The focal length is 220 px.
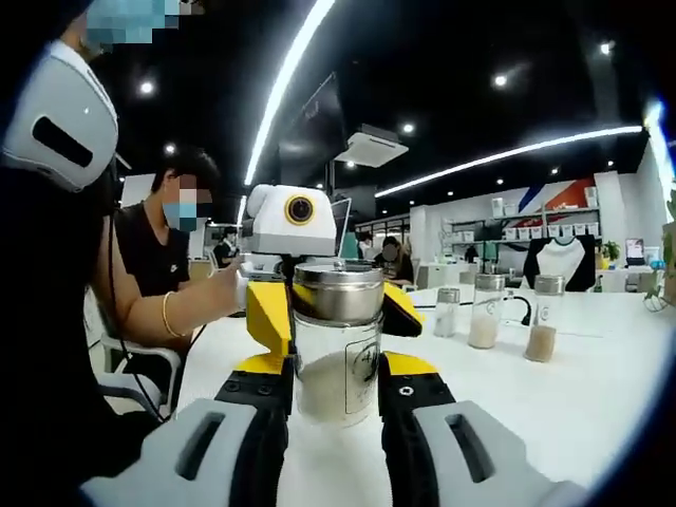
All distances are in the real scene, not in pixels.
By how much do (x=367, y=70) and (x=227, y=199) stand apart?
4.936 meters

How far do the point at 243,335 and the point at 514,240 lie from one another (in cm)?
530.1

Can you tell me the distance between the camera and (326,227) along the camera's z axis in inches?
8.11

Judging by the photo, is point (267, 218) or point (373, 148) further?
point (373, 148)

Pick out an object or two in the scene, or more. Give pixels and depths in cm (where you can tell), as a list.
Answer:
- seated person (169, 264)
- bottle (338, 343): 8.8 cm

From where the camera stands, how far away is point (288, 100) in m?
2.389

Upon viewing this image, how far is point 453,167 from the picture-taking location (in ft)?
11.477

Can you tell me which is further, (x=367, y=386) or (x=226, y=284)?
(x=226, y=284)

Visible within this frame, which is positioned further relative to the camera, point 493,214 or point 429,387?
point 493,214

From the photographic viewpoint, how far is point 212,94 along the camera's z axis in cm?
196.3

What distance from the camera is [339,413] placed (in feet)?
0.292

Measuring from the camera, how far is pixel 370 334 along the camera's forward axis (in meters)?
0.092

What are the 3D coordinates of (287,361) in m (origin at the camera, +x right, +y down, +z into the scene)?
(-0.023, 0.053, 0.098)

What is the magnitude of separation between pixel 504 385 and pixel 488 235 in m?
3.762

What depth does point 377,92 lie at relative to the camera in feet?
7.382

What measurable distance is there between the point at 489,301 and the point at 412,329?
267 millimetres

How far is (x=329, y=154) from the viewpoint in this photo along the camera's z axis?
722mm

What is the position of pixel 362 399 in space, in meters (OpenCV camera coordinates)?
(0.013, 0.072, 0.093)
